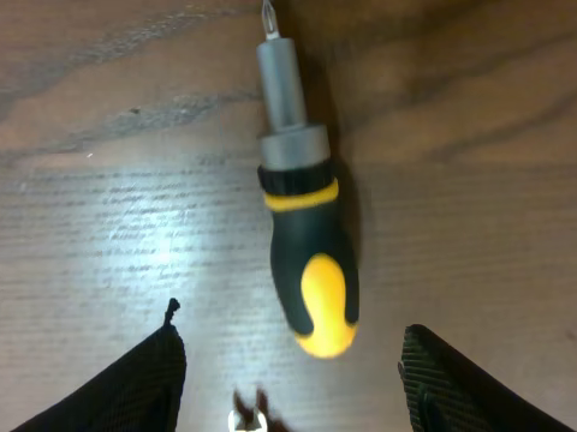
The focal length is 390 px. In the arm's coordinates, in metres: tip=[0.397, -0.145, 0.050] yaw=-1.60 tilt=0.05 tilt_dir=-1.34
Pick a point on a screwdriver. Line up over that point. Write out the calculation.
Screwdriver: at (314, 270)
Where the gripper would land: (286, 278)
Offset right in the image ≈ 0.009 m
Offset up in the image ≈ 0.004 m
Image right, in the arm's axes = (cos(yaw), sin(yaw)) = (cos(-1.60), sin(-1.60)) = (-0.029, -1.000)
Image up, in the arm's axes = (-sin(yaw), cos(yaw)) = (1.000, -0.029)
Move = offset right · image right + offset up · image up = 0.009 · (-0.029, -1.000) + 0.004 · (1.000, -0.029) = (0.004, -0.009) m
New position = tip + move = (0.397, -0.145) + (0.004, -0.009) = (0.401, -0.154) m
Distance to move = √(0.004² + (-0.009)²) = 0.010 m
Already lined up (within 0.02 m)? 0.010 < 0.02, so yes
